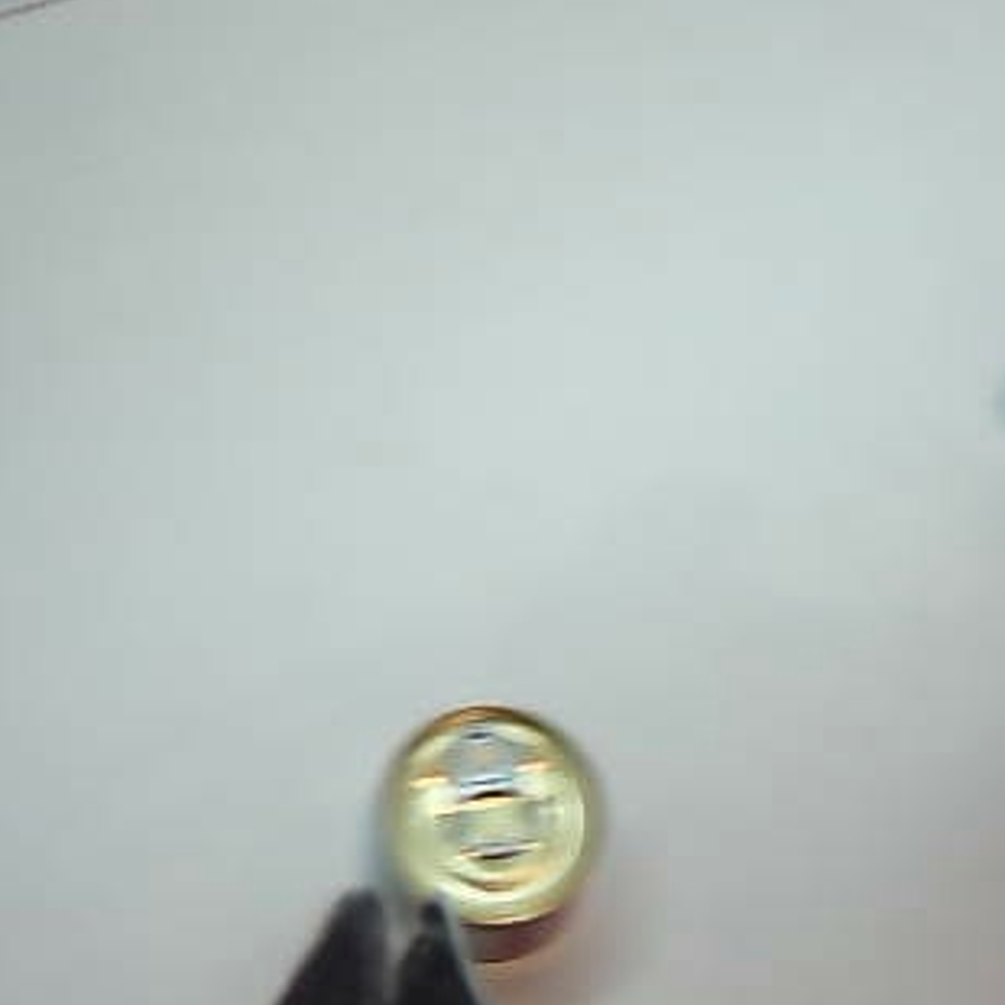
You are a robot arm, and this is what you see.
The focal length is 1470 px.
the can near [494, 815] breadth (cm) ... 5.1
